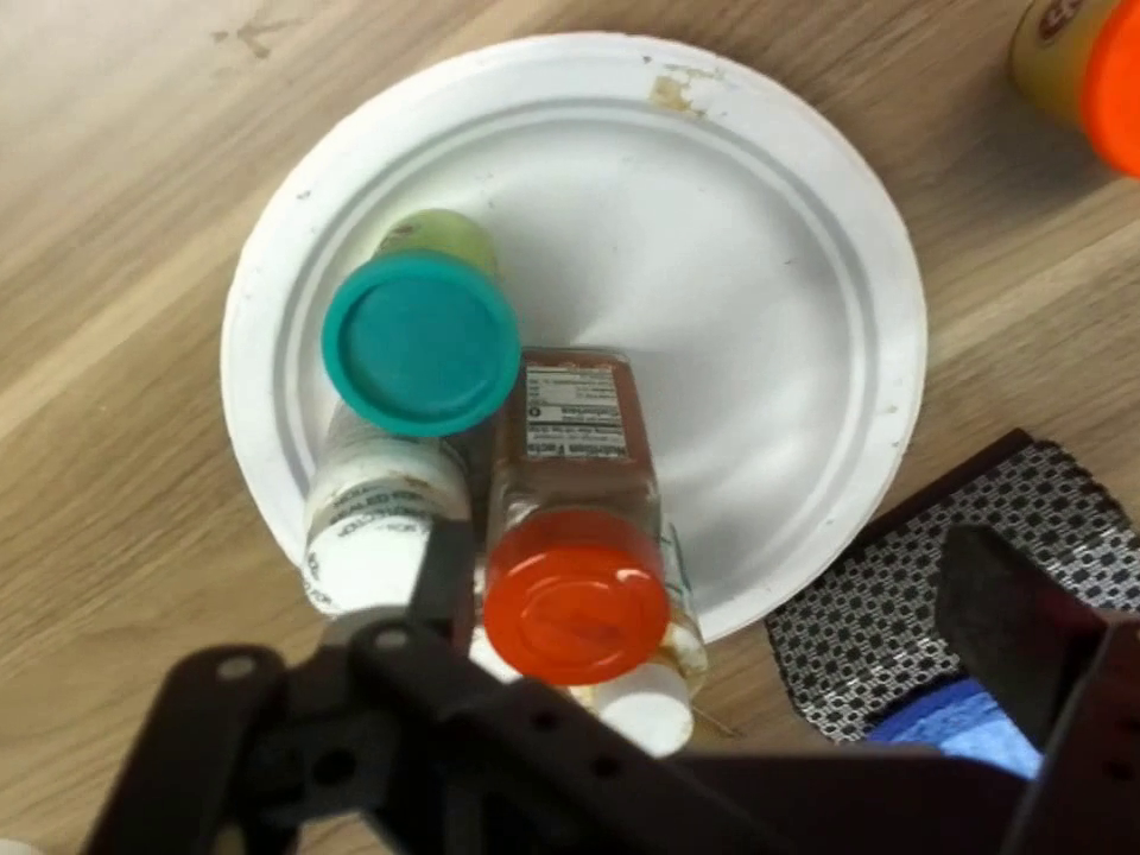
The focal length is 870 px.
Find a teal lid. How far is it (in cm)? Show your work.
Location: (423, 346)
Endpoints: (322, 343), (519, 343)
Span in pixels = 519 − 322 = 197 px
Real span ≈ 5.0 cm
Distance = focal length × real span / span in pixels = 870 × 5.0 / 197 = 22.1 cm
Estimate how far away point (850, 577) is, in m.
0.306
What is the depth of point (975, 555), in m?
0.146
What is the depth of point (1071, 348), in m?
0.287
